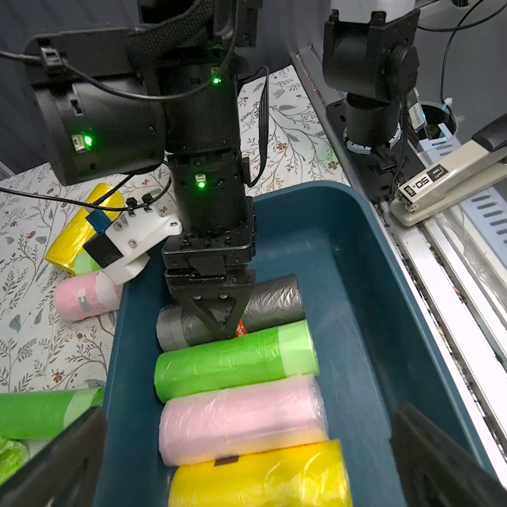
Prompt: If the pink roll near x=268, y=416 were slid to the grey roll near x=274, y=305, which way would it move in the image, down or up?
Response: Up

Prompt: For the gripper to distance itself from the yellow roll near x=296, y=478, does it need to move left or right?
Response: Left

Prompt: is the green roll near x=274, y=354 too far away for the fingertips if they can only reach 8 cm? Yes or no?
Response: Yes

